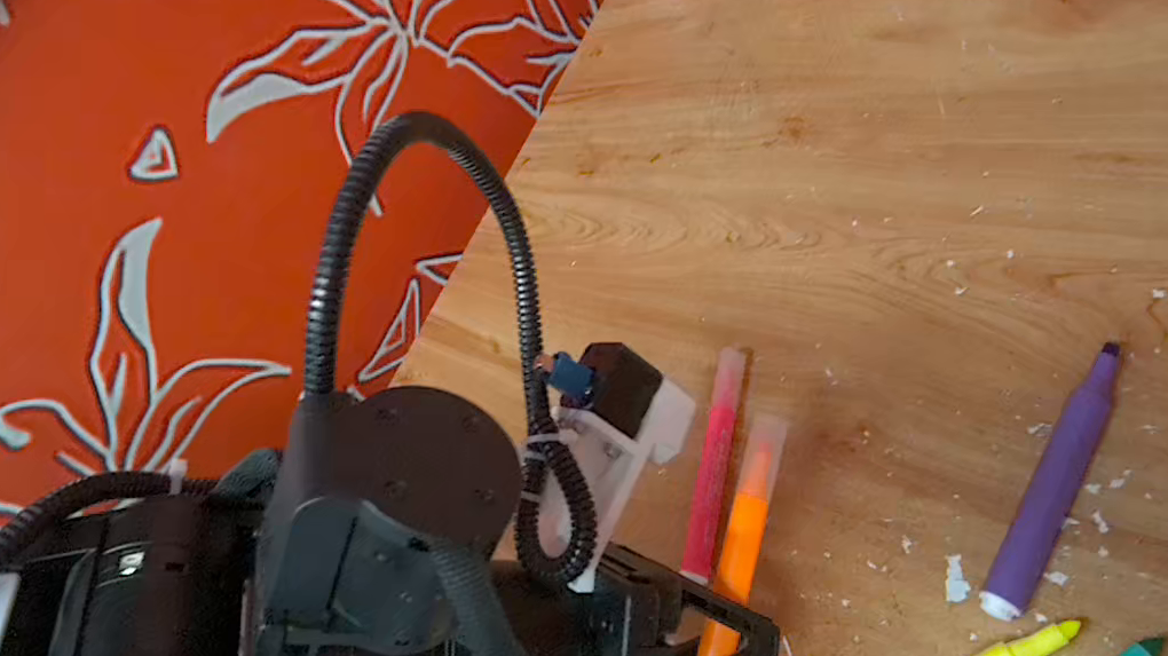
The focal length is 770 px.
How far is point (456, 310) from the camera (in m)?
0.691
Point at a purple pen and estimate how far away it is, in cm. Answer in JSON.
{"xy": [1028, 544], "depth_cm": 31.8}
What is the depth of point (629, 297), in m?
0.560
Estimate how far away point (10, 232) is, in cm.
55.3
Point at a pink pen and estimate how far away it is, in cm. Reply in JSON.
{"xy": [716, 482], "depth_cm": 43.2}
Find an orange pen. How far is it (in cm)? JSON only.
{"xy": [768, 434], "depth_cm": 43.2}
